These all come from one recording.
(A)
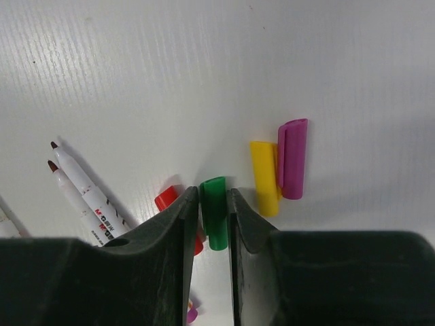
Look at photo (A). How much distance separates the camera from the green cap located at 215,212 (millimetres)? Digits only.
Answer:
144
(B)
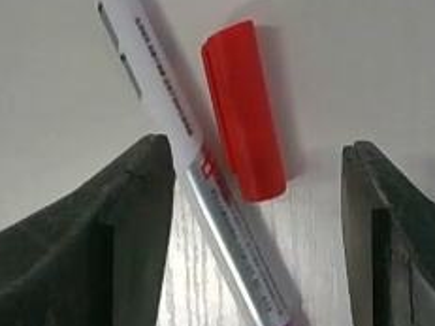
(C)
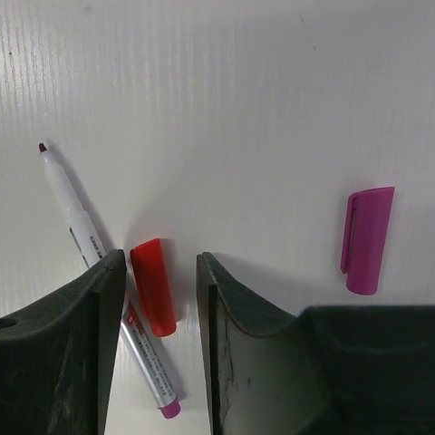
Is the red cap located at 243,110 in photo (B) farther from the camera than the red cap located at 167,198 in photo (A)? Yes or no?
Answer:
yes
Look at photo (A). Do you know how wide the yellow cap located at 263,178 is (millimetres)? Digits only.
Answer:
12
